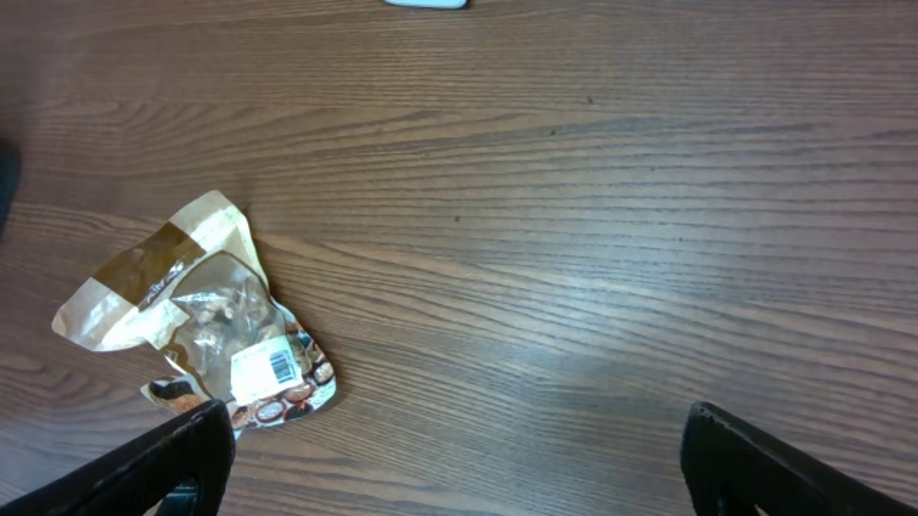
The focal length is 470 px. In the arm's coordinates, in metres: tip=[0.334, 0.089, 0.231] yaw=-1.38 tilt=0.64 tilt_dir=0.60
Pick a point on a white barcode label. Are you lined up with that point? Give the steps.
White barcode label: pixel (266, 373)
Spot straight below the gripper: (554, 357)
Gap right in the picture ≈ -0.212 m
Gap up in the picture ≈ -0.015 m
Picture right, in the arm's axes = (cos(yaw), sin(yaw)) = (cos(-1.38), sin(-1.38)) = (0.190, -0.982)
Picture up, in the arm's axes = (-sin(yaw), cos(yaw)) = (0.982, 0.190)
Move = gap right · picture right + gap up · picture up = -0.212 · (0.190, -0.982) + (-0.015) · (0.982, 0.190) = (-0.055, 0.205) m
Goal = tip + move = (0.334, 0.089) + (-0.055, 0.205) = (0.279, 0.294) m
Length of the move = √((-0.055)² + 0.205²) = 0.212 m
Lined up (within 0.02 m)? 0.212 ≥ 0.02, so no
